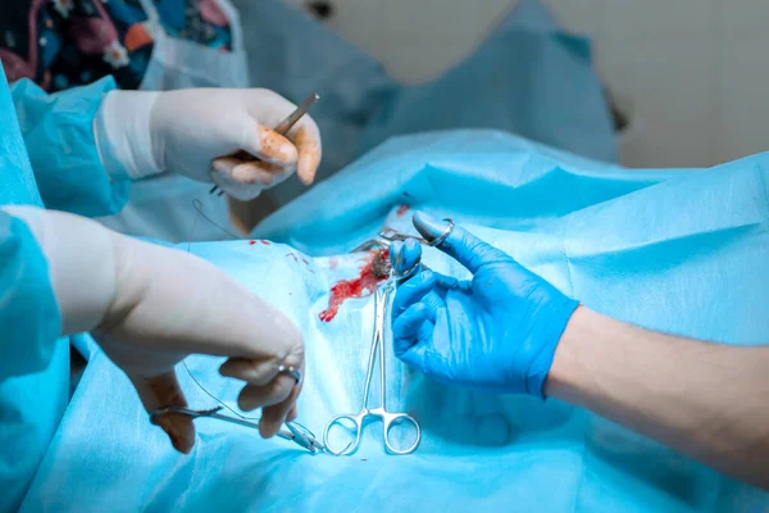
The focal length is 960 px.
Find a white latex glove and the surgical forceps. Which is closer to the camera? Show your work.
White latex glove: at (165, 317), depth ≈ 58.7 cm
Surgical forceps: at (214, 413), depth ≈ 67.0 cm
Depths: 58.7 < 67.0
Closer: white latex glove
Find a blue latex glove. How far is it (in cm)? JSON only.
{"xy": [476, 316], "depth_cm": 75.3}
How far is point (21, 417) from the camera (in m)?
0.673
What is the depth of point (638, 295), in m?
0.743
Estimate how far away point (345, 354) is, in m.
0.761
